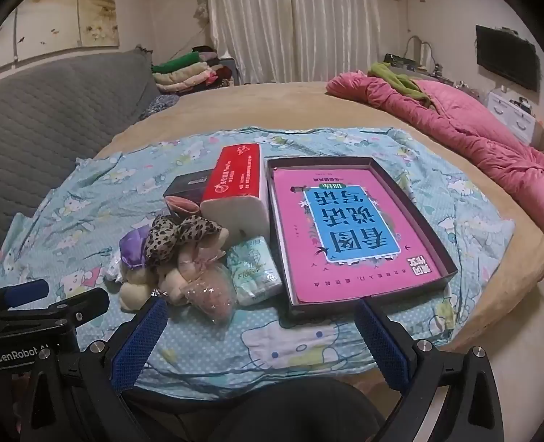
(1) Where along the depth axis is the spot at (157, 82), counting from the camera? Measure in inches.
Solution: 57.9 in.
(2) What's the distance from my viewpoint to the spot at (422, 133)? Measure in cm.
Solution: 66.6 cm.
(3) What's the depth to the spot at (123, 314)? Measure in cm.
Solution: 21.2 cm.
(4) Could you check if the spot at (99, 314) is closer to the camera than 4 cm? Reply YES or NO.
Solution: NO.
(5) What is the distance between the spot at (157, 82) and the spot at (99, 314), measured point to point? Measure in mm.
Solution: 2057 mm.
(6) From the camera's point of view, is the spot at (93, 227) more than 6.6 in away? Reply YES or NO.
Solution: YES.
